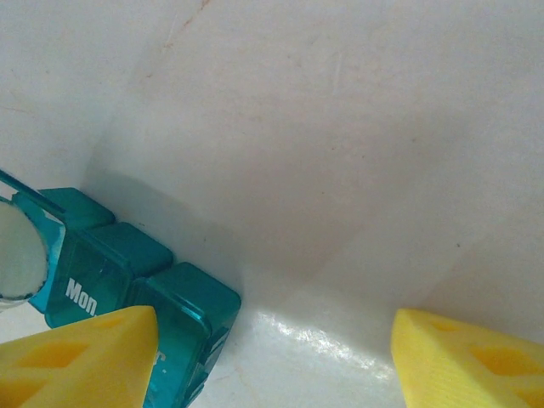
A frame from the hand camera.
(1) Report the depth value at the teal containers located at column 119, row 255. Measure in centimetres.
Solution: about 9.9 centimetres
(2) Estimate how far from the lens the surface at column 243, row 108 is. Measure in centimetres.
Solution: about 10.0 centimetres
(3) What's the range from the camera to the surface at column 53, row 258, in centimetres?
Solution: about 10.6 centimetres
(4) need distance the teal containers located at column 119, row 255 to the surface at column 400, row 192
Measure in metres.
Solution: about 0.082 metres
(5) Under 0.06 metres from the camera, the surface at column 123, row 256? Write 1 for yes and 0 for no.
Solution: 0
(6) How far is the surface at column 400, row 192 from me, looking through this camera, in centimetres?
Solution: about 8.6 centimetres
